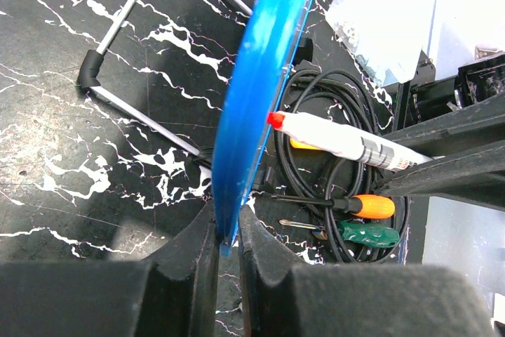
Operator: Compute the lateral displacement of the red cap from the center of the fingertips.
Robot: Right: 13 mm
Operator: State the lateral offset of the white marker with respect to the gripper tips.
Robot: Right: 38 mm
